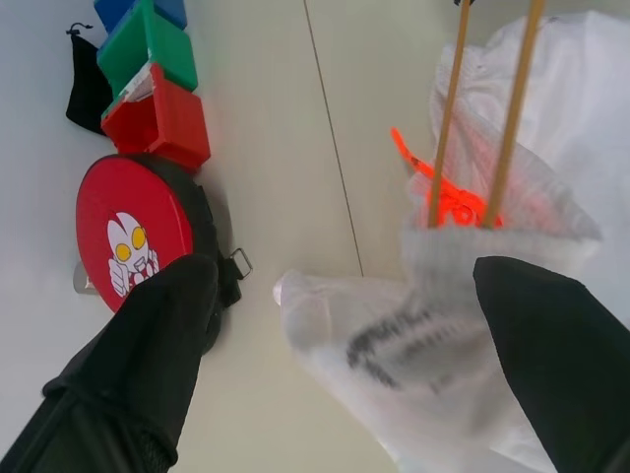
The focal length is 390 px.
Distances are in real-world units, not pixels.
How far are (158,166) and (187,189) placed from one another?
0.140ft

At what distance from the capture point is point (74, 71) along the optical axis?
0.634 metres

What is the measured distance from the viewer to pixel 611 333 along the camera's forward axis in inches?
2.47

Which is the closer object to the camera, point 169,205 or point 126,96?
point 169,205

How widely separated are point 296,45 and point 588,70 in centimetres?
30.3

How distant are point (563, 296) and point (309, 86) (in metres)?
0.397

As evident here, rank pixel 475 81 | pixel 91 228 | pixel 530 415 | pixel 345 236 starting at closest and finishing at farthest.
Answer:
pixel 530 415, pixel 475 81, pixel 345 236, pixel 91 228

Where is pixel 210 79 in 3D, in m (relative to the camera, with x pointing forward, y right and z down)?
(0.549, -0.148, -0.225)

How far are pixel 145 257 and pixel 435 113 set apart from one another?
0.328m

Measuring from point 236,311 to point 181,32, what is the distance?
43.9 cm

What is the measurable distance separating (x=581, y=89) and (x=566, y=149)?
40mm

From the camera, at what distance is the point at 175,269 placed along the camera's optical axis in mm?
85

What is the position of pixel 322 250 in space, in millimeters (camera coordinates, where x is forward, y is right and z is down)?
(379, 7, 13)

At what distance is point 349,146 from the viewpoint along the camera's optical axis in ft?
1.243

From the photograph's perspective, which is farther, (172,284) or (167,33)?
(167,33)

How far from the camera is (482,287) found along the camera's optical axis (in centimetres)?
9.5

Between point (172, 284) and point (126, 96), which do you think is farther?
point (126, 96)

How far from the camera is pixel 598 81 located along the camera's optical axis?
23.9cm

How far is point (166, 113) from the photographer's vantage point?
48.5 centimetres

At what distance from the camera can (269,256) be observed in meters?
0.426

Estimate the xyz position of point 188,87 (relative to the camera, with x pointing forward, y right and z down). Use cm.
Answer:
(56.0, -18.3, -21.8)

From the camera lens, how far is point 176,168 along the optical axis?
1.417 ft

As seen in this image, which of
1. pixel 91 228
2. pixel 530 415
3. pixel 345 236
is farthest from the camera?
pixel 91 228
